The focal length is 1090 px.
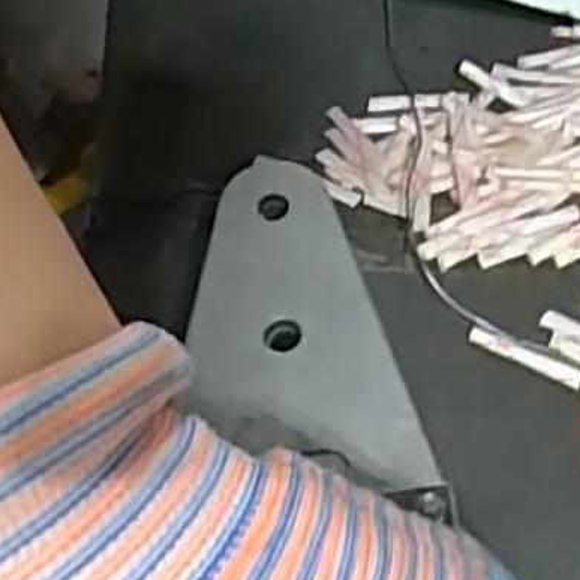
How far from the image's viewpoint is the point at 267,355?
266mm

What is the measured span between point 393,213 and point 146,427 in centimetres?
15.9

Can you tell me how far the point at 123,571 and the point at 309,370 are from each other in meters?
0.096

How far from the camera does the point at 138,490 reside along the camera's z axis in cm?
18.1

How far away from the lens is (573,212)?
1.056 feet

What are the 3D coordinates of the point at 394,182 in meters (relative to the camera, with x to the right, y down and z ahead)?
(0.032, -0.033, 0.329)

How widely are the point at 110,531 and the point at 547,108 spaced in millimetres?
221

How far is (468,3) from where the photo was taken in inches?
14.44

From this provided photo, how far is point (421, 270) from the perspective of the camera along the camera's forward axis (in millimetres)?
313

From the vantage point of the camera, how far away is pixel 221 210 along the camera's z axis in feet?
0.933

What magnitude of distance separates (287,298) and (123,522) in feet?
0.342

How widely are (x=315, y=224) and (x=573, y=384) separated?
0.276ft

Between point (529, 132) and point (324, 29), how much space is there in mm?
90

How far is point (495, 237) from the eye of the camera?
0.318 meters

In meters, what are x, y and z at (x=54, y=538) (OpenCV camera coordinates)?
(-0.036, 0.038, 0.171)

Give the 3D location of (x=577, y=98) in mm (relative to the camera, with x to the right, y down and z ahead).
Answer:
(92, -61, 342)

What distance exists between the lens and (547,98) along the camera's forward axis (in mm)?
344

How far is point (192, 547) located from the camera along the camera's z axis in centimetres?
18.3
